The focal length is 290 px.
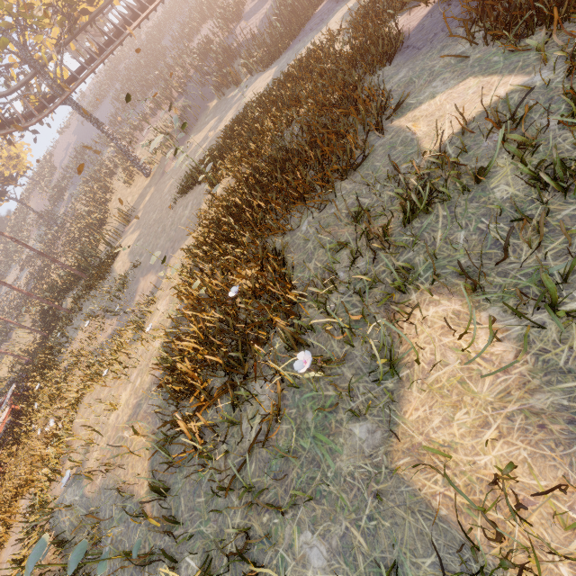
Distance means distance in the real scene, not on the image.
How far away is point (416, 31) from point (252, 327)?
7.05 meters

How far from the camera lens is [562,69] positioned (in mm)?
2947

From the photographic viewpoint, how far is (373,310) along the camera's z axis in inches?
114

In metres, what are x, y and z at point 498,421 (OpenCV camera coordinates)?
(1.34, 0.86, 1.84)

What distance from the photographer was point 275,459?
9.00ft

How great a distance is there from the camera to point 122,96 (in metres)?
38.5

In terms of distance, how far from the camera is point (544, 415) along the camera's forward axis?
5.65ft

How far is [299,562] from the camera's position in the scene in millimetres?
2141

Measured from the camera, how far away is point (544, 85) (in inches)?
118

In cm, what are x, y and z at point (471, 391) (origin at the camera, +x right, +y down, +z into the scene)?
(128, 73, 202)

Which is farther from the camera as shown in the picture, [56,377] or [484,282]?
[56,377]

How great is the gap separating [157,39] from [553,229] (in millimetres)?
59695

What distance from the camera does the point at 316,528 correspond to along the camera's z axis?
7.22ft

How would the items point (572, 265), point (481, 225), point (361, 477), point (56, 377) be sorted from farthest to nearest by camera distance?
1. point (56, 377)
2. point (481, 225)
3. point (361, 477)
4. point (572, 265)

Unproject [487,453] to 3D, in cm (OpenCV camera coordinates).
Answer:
(124, 103, 180)

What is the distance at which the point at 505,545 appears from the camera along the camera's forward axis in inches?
61.1

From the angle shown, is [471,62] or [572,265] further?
[471,62]

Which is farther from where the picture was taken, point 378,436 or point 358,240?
point 358,240

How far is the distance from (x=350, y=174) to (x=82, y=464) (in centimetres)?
716

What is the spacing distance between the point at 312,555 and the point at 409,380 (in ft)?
4.82

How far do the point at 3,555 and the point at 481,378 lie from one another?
11379mm

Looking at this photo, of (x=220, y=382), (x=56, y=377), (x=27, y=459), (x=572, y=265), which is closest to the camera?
(x=572, y=265)

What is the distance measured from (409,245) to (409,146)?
1797mm
